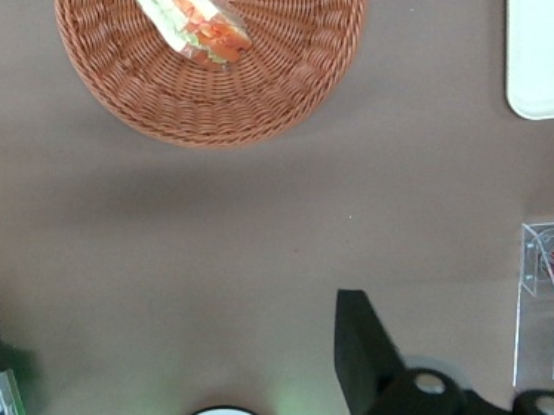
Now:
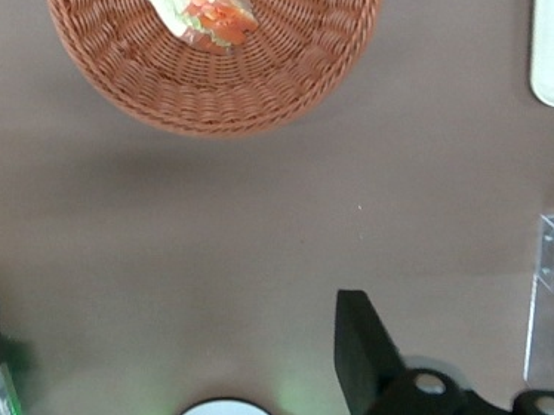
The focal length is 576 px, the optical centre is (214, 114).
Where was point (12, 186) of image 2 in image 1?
[20, 197]
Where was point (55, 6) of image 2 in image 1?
[64, 27]
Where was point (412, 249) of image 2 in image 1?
[401, 257]
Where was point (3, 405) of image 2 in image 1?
[9, 411]
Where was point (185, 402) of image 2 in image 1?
[185, 411]
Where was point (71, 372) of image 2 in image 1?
[74, 381]
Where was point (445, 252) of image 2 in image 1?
[432, 260]
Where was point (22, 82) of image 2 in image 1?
[32, 98]
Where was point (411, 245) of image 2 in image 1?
[399, 253]
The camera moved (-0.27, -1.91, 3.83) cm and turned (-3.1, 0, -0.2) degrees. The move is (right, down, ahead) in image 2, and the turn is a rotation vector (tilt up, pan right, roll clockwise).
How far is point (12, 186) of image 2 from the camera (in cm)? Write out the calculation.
Same point in image 1: (20, 197)
Lens distortion: small
Without the rotation = (20, 197) rotated by (3.1, 0, 0.2) degrees = (21, 165)
Shift in y = 165 - 186 = -21 px
Pixels from centre = 165 - 114 = 51 px
Depth = (focal length * move down - pixels from centre * move ahead) / shift = (576 * (-1.91) - 51 * 3.83) / (-21) = (-1100.16 - 195.33) / (-21) = -1295.49 / (-21) = 61.7 cm
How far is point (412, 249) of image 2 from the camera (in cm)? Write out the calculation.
Same point in image 1: (401, 257)
Lens distortion: small
Without the rotation = (401, 257) rotated by (3.1, 0, 0.2) degrees = (398, 225)
Shift in y = 225 - 249 = -24 px
Pixels from centre = 225 - 114 = 111 px
Depth = (focal length * move down - pixels from centre * move ahead) / shift = (576 * (-1.91) - 111 * 3.83) / (-24) = (-1100.16 - 425.13) / (-24) = -1525.29 / (-24) = 63.6 cm
